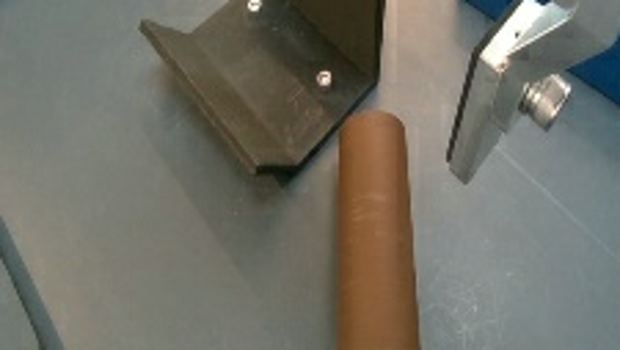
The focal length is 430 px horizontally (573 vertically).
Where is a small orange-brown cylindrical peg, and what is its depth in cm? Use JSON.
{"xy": [378, 312], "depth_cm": 19.5}
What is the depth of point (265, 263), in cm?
24.6
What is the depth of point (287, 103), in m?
0.29
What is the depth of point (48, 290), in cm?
23.9
